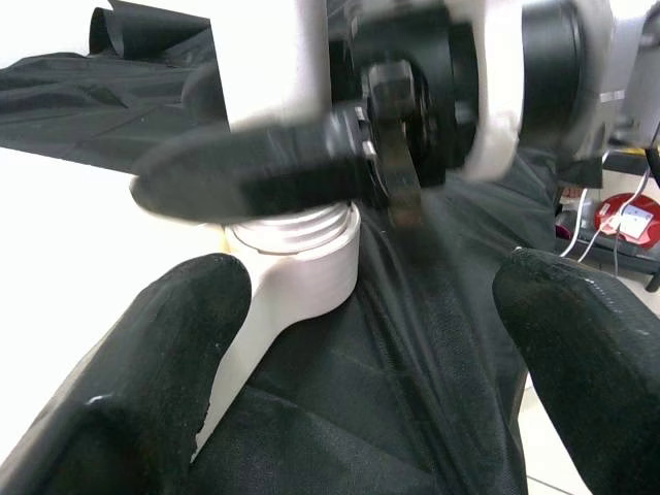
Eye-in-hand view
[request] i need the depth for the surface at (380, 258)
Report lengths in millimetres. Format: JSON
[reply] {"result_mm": 198}
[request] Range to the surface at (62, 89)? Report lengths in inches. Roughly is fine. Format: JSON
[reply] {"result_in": 14}
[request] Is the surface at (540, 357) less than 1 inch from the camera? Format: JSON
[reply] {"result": false}
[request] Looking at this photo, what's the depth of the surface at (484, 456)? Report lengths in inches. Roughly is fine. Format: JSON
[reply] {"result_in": 5}
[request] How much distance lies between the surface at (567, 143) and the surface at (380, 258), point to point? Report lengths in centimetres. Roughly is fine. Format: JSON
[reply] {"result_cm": 9}
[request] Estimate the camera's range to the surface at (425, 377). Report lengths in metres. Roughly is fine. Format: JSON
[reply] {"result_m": 0.15}
